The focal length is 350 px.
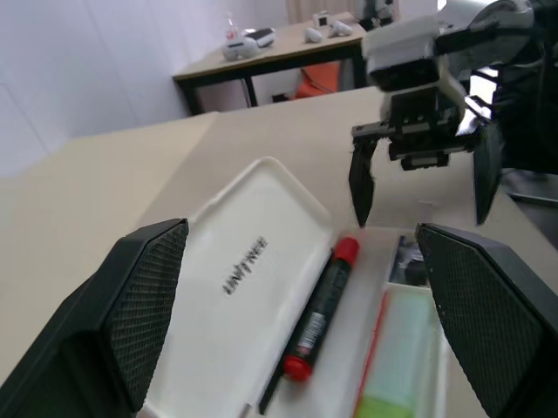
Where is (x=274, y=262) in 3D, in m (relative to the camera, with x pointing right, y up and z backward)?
(-0.003, -0.038, -0.253)

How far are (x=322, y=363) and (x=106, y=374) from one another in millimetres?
186

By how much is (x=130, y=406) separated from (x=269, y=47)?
1.541 meters

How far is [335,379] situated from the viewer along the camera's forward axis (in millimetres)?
213

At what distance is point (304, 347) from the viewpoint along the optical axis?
0.699 ft

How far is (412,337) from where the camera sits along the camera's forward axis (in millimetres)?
202

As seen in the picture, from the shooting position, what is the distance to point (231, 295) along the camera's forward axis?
0.713 ft

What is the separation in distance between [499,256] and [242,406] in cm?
16.9

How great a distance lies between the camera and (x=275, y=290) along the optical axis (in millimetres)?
243

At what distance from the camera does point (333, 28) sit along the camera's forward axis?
126.9cm

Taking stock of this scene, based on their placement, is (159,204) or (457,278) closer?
(457,278)

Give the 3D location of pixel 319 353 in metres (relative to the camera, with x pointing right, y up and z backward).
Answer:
(0.027, -0.095, -0.226)

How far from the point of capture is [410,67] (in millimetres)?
212

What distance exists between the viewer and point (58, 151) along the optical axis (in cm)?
82.7

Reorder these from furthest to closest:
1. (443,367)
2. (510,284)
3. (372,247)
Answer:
(372,247)
(443,367)
(510,284)

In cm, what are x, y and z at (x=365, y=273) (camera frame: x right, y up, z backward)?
(7.0, -5.1, -27.6)

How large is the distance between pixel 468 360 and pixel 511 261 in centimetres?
2.4

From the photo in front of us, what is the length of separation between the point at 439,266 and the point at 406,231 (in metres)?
0.208

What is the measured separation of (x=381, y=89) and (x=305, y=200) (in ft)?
0.350

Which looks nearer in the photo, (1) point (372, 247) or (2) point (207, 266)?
(2) point (207, 266)

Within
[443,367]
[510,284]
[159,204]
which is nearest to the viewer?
[510,284]

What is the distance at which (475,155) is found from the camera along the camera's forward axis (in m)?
0.247

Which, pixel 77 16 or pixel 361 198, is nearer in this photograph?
pixel 361 198
